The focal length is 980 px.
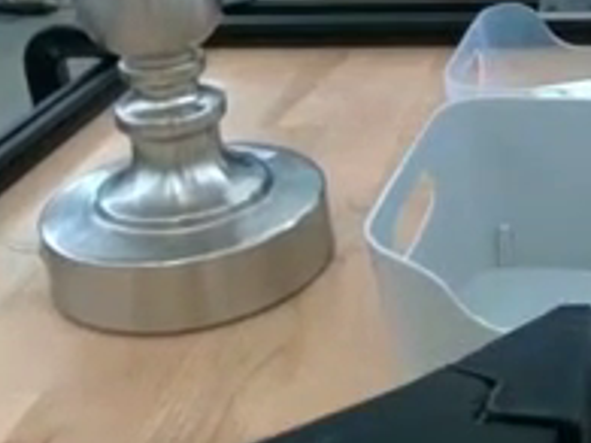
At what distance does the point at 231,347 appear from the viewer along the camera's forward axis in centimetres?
42.8

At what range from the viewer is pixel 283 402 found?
0.389 m

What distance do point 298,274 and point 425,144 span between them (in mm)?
96

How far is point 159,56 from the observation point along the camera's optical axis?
0.435 meters

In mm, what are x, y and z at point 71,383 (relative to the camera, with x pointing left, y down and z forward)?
(85, 63, 422)

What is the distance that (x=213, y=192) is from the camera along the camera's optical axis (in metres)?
0.458

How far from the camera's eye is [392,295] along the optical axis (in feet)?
1.087

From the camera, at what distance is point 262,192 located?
46.8 centimetres

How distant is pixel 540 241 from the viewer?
0.434 meters

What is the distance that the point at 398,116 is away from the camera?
0.632 m

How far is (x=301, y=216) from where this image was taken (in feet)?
1.494

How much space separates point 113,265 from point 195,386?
0.219ft

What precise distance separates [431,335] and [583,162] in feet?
0.438

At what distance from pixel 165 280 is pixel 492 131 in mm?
151

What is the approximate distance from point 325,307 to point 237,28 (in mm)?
408

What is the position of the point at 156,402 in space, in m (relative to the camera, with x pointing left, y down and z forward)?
(0.050, 0.069, 0.402)

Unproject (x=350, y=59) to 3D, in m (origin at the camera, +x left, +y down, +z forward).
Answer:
(-0.042, -0.122, 0.745)

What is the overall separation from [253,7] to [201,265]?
0.450 metres
